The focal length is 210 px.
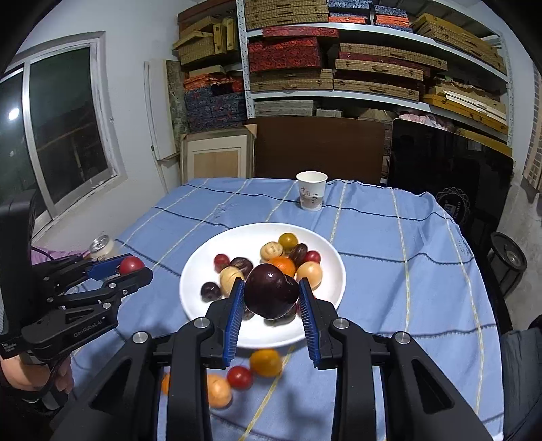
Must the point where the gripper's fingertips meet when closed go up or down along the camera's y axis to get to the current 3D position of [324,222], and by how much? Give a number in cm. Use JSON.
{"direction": "up", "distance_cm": 5.8}

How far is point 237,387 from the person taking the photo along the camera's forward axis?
0.187 meters

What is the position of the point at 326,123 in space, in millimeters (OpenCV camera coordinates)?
(328, -654, 1115)

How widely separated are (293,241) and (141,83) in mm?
1568

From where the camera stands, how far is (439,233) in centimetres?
36.5

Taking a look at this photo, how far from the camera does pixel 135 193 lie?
4.102 ft

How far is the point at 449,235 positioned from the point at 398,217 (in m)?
0.147

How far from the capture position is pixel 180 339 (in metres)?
0.063

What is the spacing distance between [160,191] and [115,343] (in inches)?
57.74

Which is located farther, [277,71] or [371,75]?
[277,71]

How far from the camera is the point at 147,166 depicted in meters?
1.286

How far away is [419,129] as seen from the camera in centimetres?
83.5

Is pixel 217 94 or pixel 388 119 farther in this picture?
pixel 217 94

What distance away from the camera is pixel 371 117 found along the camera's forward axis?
1047 mm

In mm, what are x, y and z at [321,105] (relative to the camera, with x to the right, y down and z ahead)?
(316, -811, 1144)

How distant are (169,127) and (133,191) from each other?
570 millimetres

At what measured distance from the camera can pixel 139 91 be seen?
1000mm

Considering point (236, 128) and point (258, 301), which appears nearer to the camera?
point (258, 301)

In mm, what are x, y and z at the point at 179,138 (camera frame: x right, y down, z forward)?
(-757, -756, 1463)

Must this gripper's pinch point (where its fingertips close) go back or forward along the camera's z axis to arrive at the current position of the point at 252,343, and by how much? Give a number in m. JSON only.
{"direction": "forward", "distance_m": 0.094}

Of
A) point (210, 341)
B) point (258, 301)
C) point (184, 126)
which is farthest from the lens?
point (184, 126)

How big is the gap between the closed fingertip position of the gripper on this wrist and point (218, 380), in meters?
0.150

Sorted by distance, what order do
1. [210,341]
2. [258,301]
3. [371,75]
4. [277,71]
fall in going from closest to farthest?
1. [210,341]
2. [258,301]
3. [371,75]
4. [277,71]

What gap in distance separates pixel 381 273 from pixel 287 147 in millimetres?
1121

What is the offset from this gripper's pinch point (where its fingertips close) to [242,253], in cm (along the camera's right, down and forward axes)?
(-5.7, 0.5, 25.6)

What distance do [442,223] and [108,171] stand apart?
5.671 ft

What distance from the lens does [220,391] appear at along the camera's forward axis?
0.558 ft
